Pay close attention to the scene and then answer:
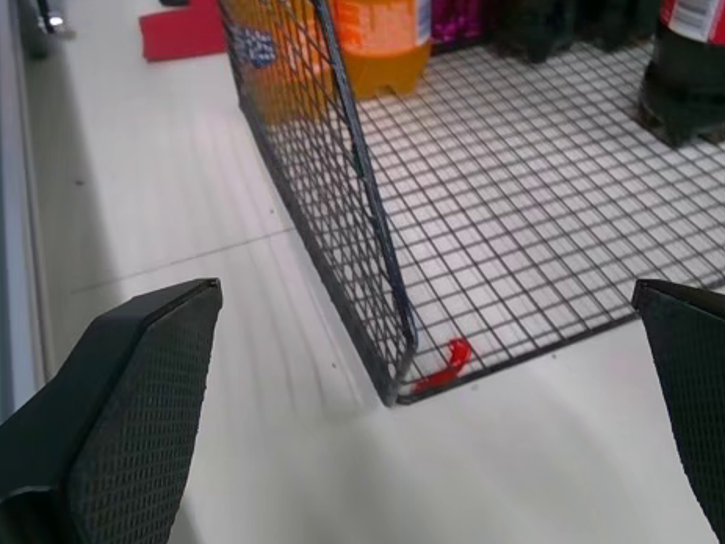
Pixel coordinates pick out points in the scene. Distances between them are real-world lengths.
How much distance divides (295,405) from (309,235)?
0.312 ft

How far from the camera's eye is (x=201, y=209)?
13.39 inches

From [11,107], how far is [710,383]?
312mm

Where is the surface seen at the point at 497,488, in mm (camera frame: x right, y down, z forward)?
(47, 76, 221)

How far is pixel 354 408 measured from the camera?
0.246 meters

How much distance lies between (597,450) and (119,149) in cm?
32.0

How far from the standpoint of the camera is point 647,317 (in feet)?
0.324

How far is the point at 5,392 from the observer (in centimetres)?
17.4

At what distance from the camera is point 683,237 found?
30.2cm

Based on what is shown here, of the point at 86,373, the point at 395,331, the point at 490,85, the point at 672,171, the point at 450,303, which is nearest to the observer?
the point at 86,373

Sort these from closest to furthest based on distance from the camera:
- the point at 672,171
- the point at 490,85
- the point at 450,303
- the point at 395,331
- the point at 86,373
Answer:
1. the point at 86,373
2. the point at 395,331
3. the point at 450,303
4. the point at 672,171
5. the point at 490,85

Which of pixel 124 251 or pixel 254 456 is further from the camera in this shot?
pixel 124 251

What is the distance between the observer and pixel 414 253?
11.95 inches

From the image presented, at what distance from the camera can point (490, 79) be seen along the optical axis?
1.357 feet

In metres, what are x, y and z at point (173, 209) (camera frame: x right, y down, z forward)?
(-0.104, -0.035, 0.342)

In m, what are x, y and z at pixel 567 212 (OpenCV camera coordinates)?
(0.106, -0.031, 0.319)

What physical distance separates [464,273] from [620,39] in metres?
0.249

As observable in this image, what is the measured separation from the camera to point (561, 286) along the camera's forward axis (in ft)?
0.930

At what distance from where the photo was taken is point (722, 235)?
302 mm

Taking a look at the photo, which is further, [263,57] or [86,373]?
[263,57]

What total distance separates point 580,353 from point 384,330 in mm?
92

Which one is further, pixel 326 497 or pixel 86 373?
pixel 326 497

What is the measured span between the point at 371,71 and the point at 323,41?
0.731 feet
